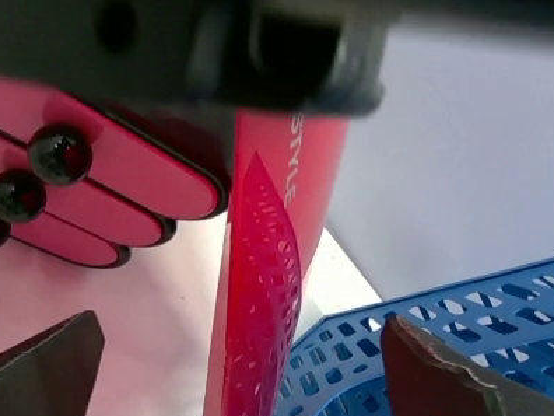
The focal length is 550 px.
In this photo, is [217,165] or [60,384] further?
[217,165]

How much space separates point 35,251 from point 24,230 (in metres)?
0.036

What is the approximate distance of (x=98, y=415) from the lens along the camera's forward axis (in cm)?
38.4

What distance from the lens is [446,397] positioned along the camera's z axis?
0.295 ft

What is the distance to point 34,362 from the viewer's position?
0.105 meters

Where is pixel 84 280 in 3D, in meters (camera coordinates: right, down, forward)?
(-0.149, 0.056, 0.415)

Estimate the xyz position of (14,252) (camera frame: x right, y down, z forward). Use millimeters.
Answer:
(-188, 32, 385)

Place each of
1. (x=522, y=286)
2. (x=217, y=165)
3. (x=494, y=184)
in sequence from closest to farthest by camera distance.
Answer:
(x=217, y=165) → (x=522, y=286) → (x=494, y=184)

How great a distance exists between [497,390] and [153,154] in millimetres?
222

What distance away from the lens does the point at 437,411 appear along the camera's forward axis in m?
0.091

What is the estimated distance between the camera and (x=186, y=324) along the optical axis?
467 mm

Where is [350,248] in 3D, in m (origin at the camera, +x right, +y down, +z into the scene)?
(0.089, 0.051, 0.672)

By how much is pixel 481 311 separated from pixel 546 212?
0.616 ft

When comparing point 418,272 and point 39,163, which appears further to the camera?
point 418,272

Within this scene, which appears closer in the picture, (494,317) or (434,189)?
(494,317)

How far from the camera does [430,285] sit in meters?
0.652

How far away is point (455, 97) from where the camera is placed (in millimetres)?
514

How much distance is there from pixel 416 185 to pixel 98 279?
33.7 centimetres

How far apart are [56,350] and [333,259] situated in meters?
0.541

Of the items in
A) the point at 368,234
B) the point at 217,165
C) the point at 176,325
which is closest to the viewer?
the point at 217,165

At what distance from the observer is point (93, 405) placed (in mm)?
384

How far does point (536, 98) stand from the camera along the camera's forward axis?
1.593ft

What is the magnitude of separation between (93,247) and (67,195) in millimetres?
67
